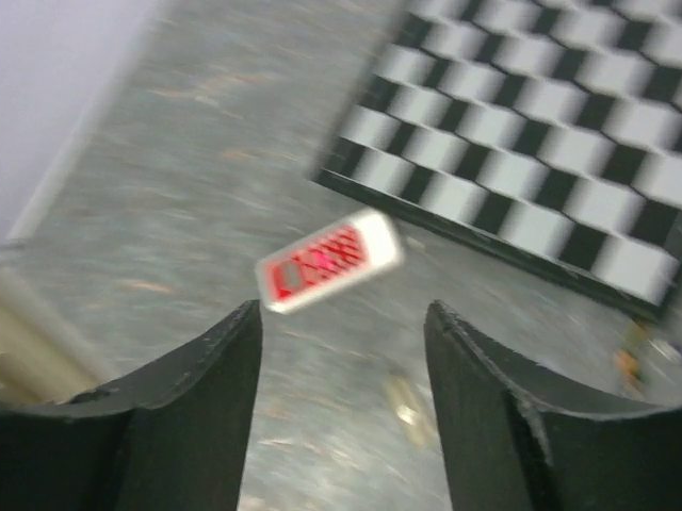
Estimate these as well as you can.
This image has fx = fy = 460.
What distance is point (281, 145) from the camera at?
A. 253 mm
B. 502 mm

B

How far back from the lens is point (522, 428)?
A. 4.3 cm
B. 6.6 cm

B

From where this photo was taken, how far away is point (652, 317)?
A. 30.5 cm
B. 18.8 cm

A

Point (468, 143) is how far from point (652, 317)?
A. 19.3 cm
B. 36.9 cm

A

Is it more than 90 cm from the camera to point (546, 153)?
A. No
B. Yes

A

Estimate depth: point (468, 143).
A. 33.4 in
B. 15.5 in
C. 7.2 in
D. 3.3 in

B

